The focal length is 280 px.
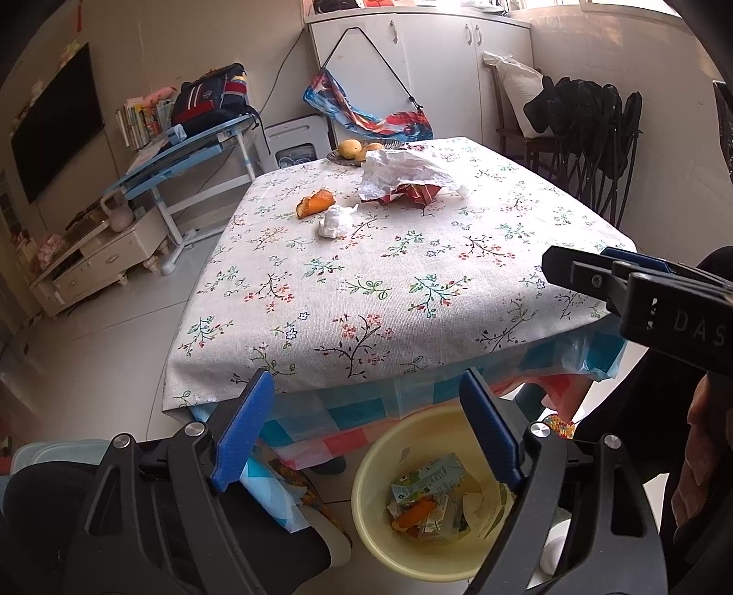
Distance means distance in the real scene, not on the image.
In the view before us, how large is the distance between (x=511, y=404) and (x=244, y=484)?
28.0 cm

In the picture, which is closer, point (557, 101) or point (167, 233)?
point (557, 101)

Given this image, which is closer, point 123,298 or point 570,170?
point 570,170

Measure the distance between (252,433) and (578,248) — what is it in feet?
0.971

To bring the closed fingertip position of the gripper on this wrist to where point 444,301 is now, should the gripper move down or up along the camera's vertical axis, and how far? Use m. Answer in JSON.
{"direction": "up", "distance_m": 0.032}

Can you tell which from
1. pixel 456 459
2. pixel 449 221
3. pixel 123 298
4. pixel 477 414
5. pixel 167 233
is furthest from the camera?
pixel 167 233

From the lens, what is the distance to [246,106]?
93.7cm

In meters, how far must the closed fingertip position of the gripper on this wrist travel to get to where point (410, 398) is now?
0.161

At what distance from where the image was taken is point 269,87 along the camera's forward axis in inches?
44.09

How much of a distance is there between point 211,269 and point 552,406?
21.05 inches

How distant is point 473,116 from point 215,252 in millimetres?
1456

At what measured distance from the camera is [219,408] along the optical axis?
8.2 cm

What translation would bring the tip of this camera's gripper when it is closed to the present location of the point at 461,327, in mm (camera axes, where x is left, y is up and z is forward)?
(-71, 12, 68)

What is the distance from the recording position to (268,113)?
4.002 feet

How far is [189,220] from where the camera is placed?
57.60 inches

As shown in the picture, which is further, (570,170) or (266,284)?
(570,170)

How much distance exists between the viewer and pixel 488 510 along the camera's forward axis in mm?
340

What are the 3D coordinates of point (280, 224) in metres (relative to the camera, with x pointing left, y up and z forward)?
(0.112, 0.098, 0.355)

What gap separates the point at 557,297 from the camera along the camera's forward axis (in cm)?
19.9

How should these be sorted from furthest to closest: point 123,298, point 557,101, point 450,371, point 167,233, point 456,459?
1. point 167,233
2. point 123,298
3. point 557,101
4. point 456,459
5. point 450,371

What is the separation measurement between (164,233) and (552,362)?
184.1cm

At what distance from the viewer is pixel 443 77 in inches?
40.75

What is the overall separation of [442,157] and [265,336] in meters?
0.443

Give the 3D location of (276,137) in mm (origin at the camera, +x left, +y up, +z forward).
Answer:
(417, 753, 1136)

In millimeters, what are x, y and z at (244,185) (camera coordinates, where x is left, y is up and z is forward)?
(680, 634, 1412)

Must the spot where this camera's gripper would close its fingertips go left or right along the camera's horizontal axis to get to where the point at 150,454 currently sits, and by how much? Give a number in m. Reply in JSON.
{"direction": "left", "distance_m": 0.064}

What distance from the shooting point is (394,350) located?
20.1 cm
